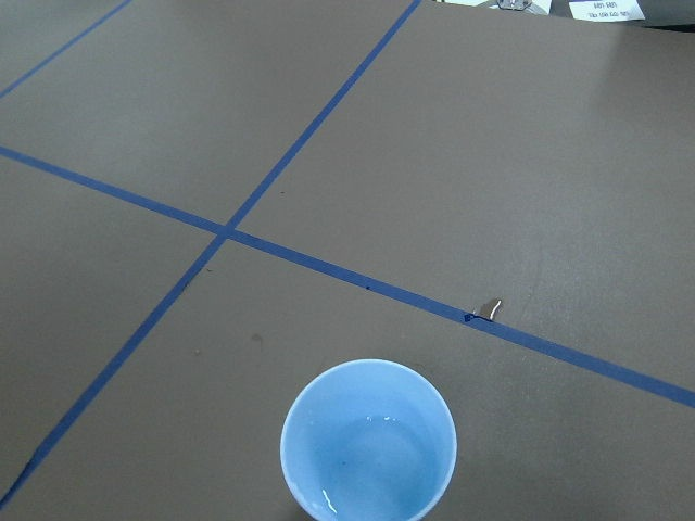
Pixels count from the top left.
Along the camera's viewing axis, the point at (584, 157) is 41.8 centimeters out.
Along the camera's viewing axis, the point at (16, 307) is 39.9 centimeters out.
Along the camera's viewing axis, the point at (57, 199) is 47.1 centimeters out.
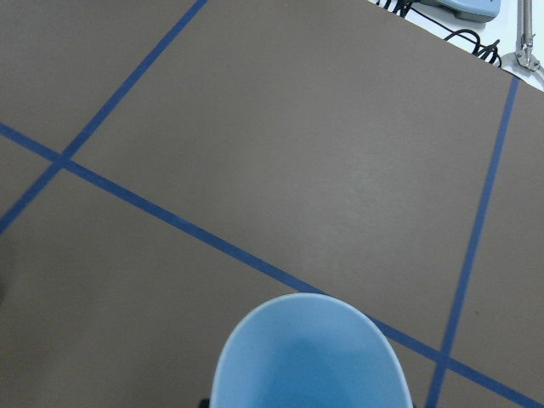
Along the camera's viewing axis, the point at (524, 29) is 73.0 centimeters out.
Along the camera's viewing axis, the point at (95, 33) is 42.4 centimeters out.
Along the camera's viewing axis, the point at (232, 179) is 38.2 centimeters out.
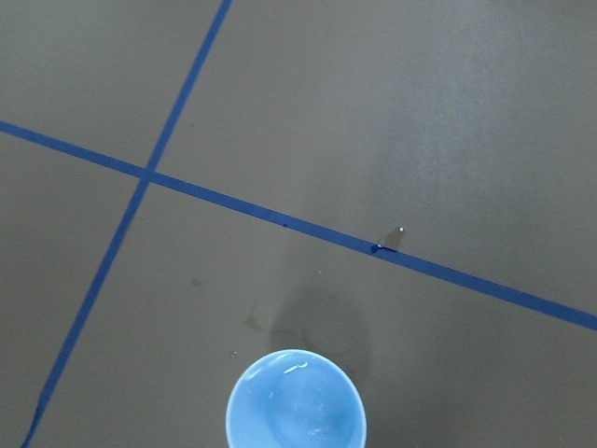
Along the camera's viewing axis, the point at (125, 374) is 34.7 centimeters out.
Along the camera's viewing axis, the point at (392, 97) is 37.5 centimeters out.
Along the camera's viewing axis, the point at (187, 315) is 35.1 centimeters out.
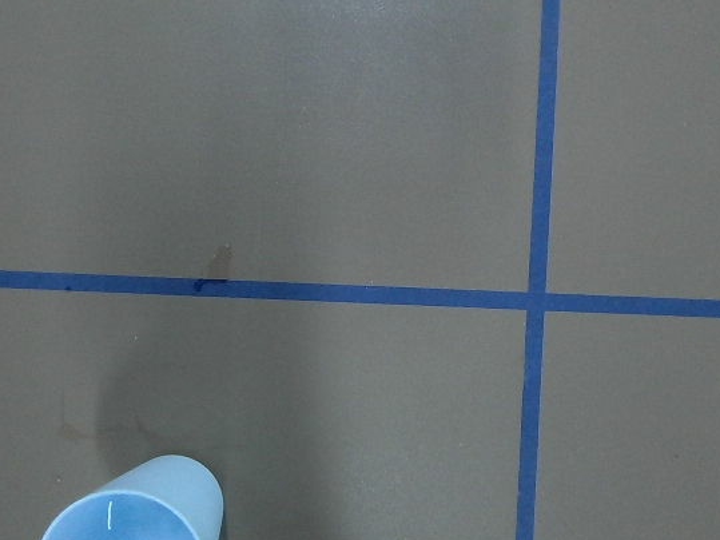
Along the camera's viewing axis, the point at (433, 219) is 34.6 centimeters out.
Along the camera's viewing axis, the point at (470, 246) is 34.6 centimeters out.
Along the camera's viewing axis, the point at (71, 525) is 27.9 centimeters out.
